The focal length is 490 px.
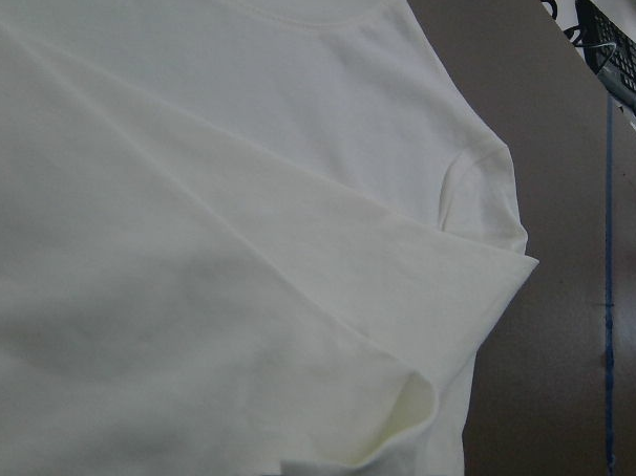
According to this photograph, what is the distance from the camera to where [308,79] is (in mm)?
220

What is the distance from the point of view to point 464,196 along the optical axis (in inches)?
11.15

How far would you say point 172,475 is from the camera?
0.147m

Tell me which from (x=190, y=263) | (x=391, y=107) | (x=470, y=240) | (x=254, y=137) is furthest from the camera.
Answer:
(x=470, y=240)

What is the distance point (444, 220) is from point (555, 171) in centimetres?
15.7

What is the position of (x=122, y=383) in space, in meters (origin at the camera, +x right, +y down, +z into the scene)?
(-0.058, 0.043, 0.144)

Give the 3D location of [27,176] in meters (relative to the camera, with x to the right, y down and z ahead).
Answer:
(-0.084, -0.018, 0.139)

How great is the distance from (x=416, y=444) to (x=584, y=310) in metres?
0.241

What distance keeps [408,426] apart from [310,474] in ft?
0.234

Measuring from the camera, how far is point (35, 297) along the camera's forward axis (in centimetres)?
13.4

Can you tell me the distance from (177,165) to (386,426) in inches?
5.39

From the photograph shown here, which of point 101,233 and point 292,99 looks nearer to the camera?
point 101,233

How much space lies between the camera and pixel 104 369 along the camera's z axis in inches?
5.59

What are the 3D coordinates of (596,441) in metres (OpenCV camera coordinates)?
(0.189, 0.139, 0.329)

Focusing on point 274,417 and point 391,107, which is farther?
point 391,107

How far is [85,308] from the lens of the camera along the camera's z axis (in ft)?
0.466

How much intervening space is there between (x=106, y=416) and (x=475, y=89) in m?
0.284

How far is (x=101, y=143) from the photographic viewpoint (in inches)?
6.08

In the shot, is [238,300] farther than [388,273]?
No

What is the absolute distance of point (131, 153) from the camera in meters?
0.160

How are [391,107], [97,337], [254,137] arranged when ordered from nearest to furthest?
[97,337]
[254,137]
[391,107]

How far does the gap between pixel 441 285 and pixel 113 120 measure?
0.173 meters

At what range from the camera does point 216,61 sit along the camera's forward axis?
190 millimetres
